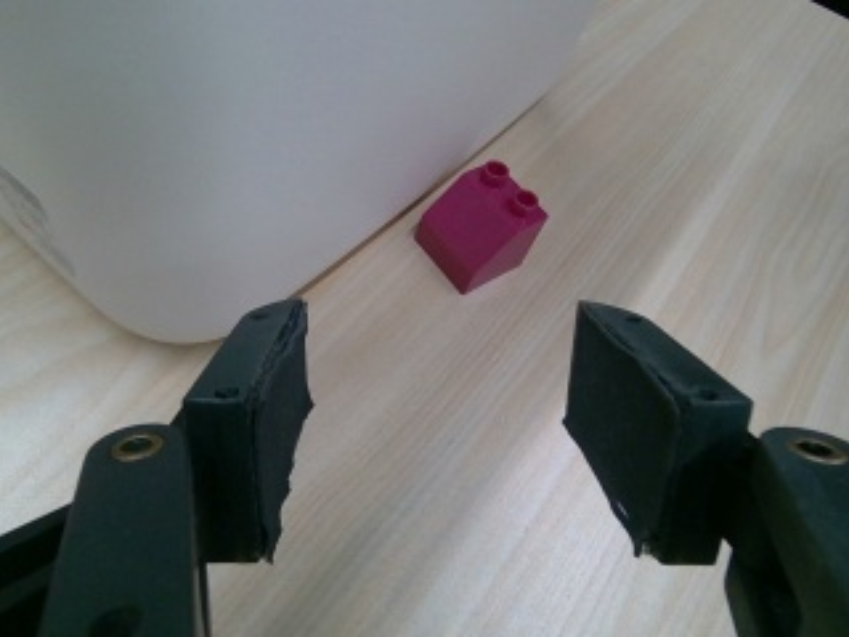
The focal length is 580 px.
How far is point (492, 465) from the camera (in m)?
0.18
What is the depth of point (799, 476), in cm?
6.3
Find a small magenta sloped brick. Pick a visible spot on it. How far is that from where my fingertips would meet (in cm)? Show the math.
Where the fingertips would meet: pixel (441, 357), depth ≈ 11.4 cm
Small magenta sloped brick: pixel (481, 226), depth ≈ 20.7 cm
Ahead = object depth - fingertip depth = 20.7 - 11.4 = 9.3 cm
Right of the fingertips ≈ 2.2 cm
Down from the fingertips ≈ -4.1 cm
Distance = √(ahead² + right² + down²) = √(9.3² + 2.2² + (-4.1)²) = 10.4 cm
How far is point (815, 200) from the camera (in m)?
0.29
